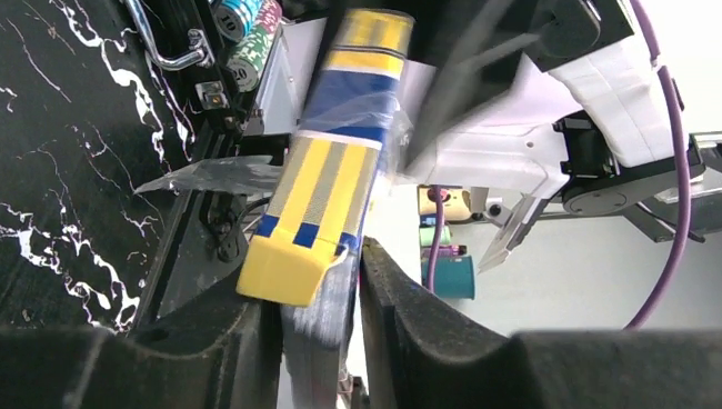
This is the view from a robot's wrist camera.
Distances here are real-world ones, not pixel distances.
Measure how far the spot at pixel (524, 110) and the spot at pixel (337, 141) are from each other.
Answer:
Approximately 625 mm
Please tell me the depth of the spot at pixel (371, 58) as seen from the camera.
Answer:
Approximately 131 mm
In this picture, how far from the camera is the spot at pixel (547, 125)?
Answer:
Approximately 486 mm
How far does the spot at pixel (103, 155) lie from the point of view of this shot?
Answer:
Approximately 293 mm
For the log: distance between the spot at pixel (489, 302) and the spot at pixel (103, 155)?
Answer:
Approximately 2756 mm
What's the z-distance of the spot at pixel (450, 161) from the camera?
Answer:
Approximately 462 mm
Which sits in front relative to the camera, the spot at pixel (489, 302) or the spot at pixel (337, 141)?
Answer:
The spot at pixel (337, 141)
